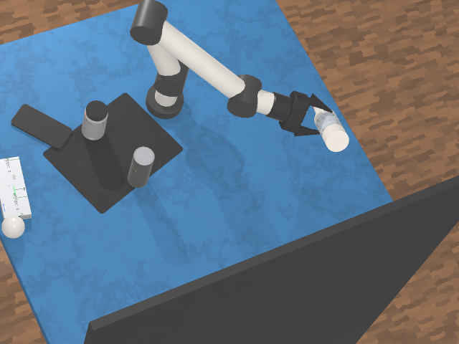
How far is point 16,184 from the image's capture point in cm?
305.3

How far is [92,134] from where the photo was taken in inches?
123.95

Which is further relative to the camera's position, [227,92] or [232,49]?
[232,49]

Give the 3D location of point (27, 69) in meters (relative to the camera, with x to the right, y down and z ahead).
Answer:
(-0.540, -0.276, 3.245)

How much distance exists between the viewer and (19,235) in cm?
298.4

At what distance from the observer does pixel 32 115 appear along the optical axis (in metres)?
3.173

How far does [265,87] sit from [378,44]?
3.891 ft

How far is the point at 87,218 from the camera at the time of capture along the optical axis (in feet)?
10.088

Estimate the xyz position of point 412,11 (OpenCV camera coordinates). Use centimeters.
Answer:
(68.4, -60.4, 454.5)

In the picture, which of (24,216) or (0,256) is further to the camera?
(0,256)

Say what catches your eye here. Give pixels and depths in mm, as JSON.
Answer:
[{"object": "bottle", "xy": [330, 130], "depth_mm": 3083}, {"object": "jar", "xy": [95, 120], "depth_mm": 3091}]

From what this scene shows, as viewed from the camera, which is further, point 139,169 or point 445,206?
point 139,169

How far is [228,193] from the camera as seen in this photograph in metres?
3.188

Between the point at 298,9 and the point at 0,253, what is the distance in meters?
1.450

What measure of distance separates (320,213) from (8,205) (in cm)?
81.7

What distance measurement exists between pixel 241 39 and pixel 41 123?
0.635 metres

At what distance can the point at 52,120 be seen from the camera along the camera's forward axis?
317.7 centimetres

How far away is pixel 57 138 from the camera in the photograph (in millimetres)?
3154
